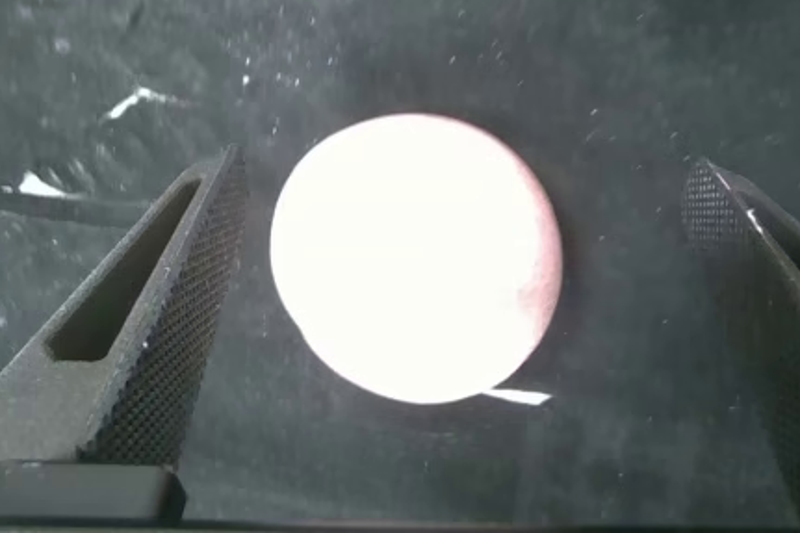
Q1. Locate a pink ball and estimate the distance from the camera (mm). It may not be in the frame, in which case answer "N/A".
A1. column 414, row 259, 122 millimetres

